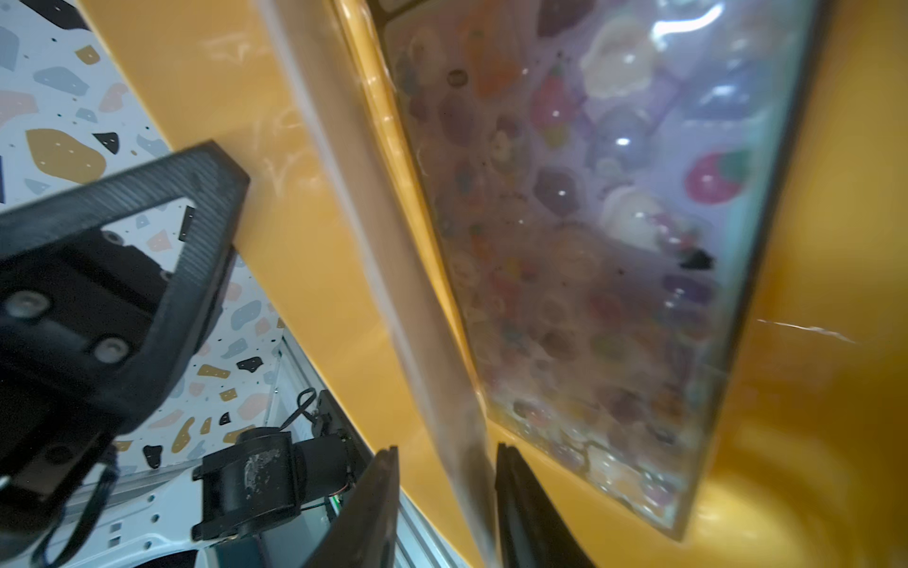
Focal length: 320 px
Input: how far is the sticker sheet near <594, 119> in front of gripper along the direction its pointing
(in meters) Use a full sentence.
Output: The along-axis distance from the fingertips to the sticker sheet near <594, 119> works out to 0.008 meters.
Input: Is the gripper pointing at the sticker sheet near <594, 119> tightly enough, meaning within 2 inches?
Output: Nope.
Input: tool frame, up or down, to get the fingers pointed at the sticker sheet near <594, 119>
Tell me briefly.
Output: It's up in the gripper's frame.
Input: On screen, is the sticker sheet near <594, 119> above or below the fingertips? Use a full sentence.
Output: In the shot, the sticker sheet near <594, 119> is above the fingertips.
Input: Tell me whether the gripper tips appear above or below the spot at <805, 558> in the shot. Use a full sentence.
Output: In the shot, the gripper tips are above the spot at <805, 558>.
